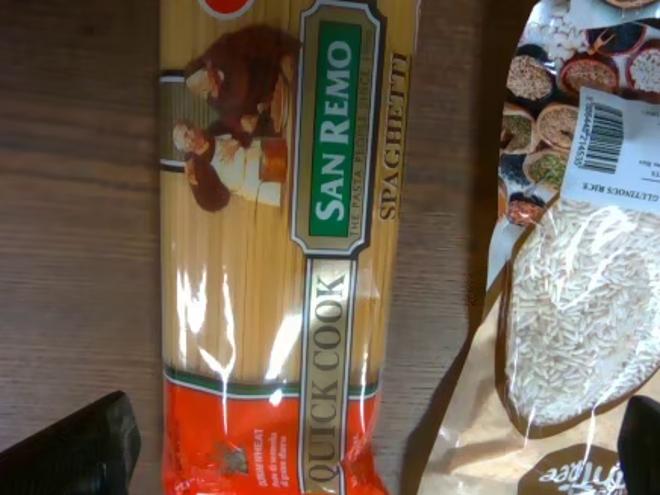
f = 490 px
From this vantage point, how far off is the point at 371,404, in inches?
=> 7.3
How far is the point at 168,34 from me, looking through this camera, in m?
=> 0.161
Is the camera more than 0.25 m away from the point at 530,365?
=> No.
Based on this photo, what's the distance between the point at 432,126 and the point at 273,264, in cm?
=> 8.0
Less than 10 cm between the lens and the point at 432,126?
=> No.
